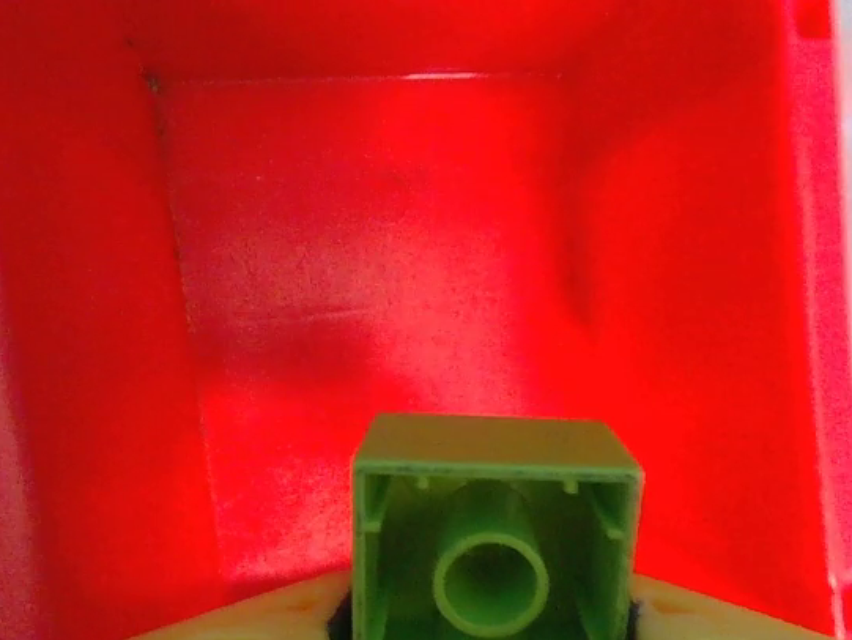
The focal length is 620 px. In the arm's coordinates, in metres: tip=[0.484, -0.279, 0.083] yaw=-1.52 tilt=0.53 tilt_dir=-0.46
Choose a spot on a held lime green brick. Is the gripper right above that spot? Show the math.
Held lime green brick: at (495, 536)
Going straight down, the gripper lands at: (483, 602)
Gap right in the image ≈ -0.004 m
Gap up in the image ≈ 0.016 m
Image right, in the arm's axes = (cos(yaw), sin(yaw)) = (cos(-1.52), sin(-1.52)) = (0.051, -0.999)
Image up, in the arm's axes = (-sin(yaw), cos(yaw)) = (0.999, 0.051)
Move = gap right × image right + gap up × image up = -0.004 × (0.051, -0.999) + 0.016 × (0.999, 0.051) = (0.016, 0.005) m
Target = tip + move = (0.484, -0.279) + (0.016, 0.005) = (0.500, -0.274) m
Distance to move = √(0.016² + 0.005²) = 0.017 m
Lined up (within 0.02 m)? 0.017 < 0.02, so yes
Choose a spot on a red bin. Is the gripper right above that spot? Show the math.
Red bin: at (364, 317)
Going straight down, the gripper lands at: (483, 602)
Gap right in the image ≈ -0.013 m
Gap up in the image ≈ 0.048 m
Image right, in the arm's axes = (cos(yaw), sin(yaw)) = (cos(-1.52), sin(-1.52)) = (0.051, -0.999)
Image up, in the arm's axes = (-sin(yaw), cos(yaw)) = (0.999, 0.051)
Move = gap right × image right + gap up × image up = -0.013 × (0.051, -0.999) + 0.048 × (0.999, 0.051) = (0.047, 0.015) m
Target = tip + move = (0.484, -0.279) + (0.047, 0.015) = (0.531, -0.264) m
Distance to move = √(0.047² + 0.015²) = 0.049 m
Lined up (within 0.02 m)? 0.049 ≥ 0.02, so no
